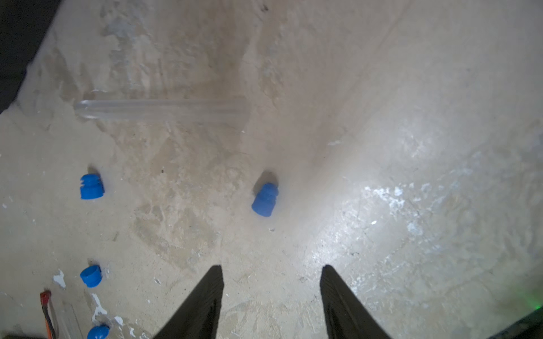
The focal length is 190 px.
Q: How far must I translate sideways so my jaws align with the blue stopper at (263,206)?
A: left by 0.006 metres
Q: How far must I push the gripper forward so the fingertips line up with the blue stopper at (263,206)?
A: 0.048 metres
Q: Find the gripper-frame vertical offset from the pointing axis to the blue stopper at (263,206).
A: up by 0.004 metres
